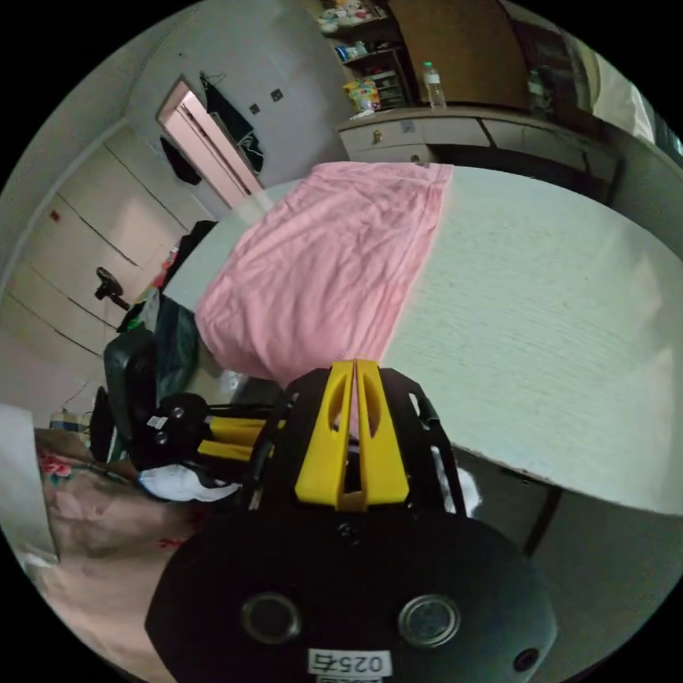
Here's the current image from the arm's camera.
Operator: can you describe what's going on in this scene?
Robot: a black gripper with yellow fingers is at the edge of a pale table, right by a piece of pink fabric laid out on top. a second gripper with yellow fingers is off to the left. behind the table there's a room with a long counter, some shelves and pale walls.
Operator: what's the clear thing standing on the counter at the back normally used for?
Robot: holding drinks like water
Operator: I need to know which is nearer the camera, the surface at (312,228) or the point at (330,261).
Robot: the point at (330,261)
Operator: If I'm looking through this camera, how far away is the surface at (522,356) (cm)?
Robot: 13.9 centimetres
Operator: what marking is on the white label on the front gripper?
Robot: it has the number 025 and a chinese character printed on it, appearing upside down.
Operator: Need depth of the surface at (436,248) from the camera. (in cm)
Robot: 21.7 centimetres
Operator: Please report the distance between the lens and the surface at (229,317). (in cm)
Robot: 28.8 centimetres
